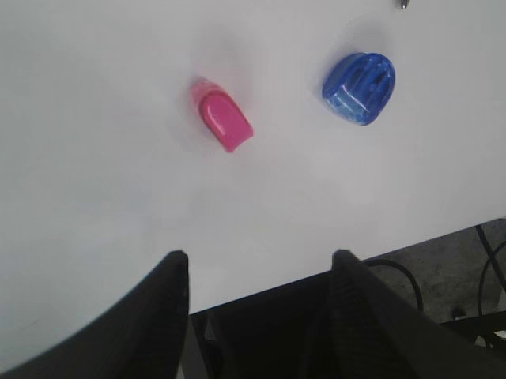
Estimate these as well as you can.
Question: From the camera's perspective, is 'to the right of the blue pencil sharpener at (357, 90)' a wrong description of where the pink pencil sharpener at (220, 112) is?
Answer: yes

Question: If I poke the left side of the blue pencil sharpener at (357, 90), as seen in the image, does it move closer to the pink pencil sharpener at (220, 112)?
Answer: no

